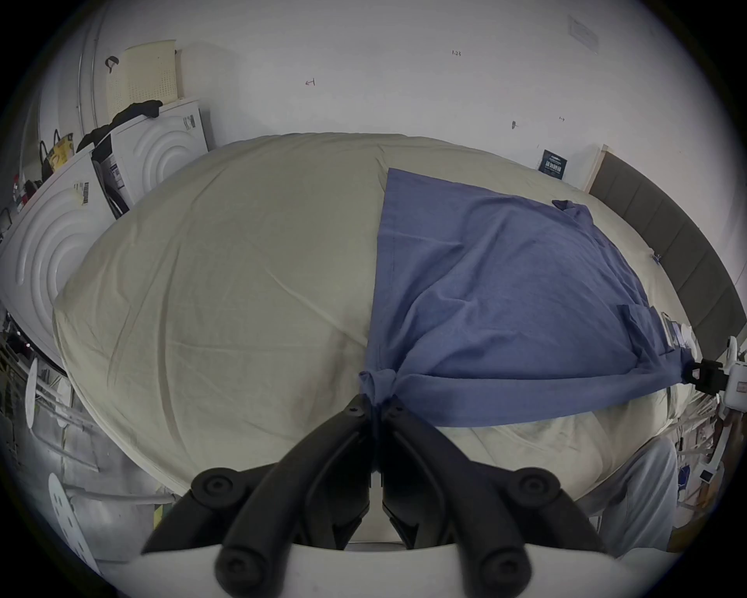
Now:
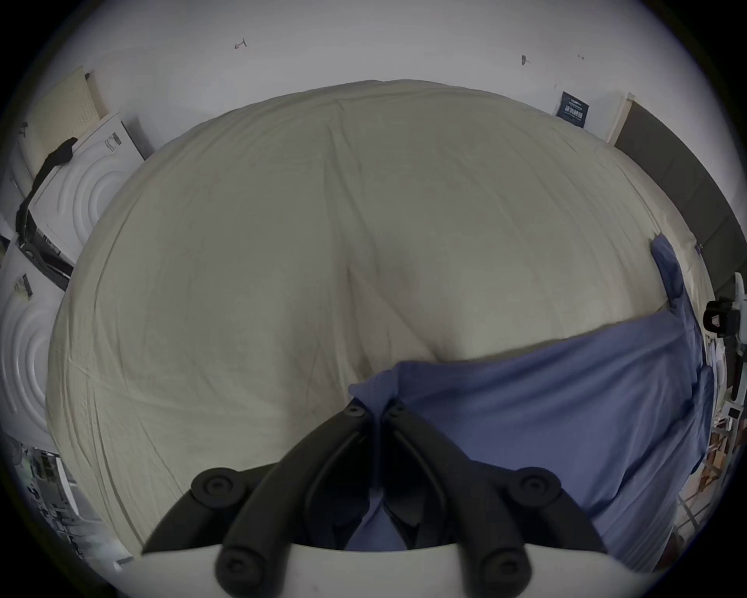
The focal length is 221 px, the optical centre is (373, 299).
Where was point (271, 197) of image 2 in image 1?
[352, 179]
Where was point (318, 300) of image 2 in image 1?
[378, 206]
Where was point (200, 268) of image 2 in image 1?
[315, 193]
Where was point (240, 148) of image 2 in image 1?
[321, 157]
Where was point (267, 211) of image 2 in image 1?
[352, 182]
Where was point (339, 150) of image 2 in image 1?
[383, 169]
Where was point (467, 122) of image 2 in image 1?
[454, 166]
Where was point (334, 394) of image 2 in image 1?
[384, 225]
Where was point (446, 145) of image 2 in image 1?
[437, 174]
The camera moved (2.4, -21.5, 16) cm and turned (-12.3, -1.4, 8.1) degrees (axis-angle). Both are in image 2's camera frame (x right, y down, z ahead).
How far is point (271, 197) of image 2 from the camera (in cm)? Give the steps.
In image 1: (352, 179)
Lens distortion: too large to triangulate
Estimated depth: about 17.8 cm
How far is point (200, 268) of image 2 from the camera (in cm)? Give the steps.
In image 1: (315, 193)
Lens distortion: too large to triangulate
Estimated depth: about 14.9 cm
